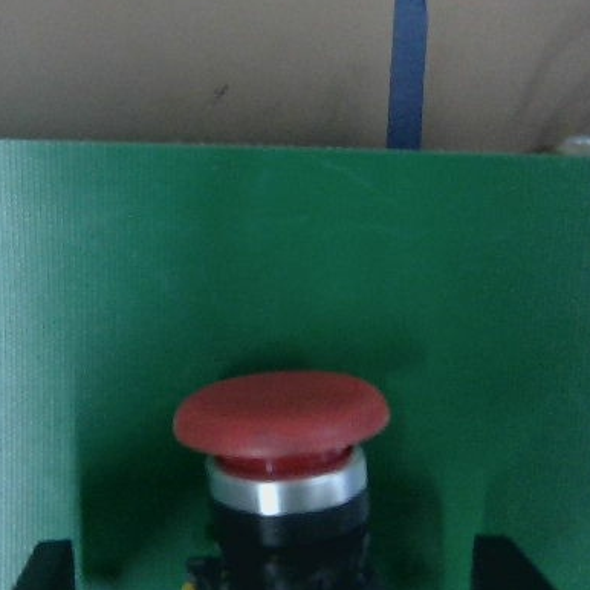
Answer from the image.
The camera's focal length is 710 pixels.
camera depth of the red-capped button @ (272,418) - 13.0 centimetres
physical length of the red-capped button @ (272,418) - 4.1 centimetres
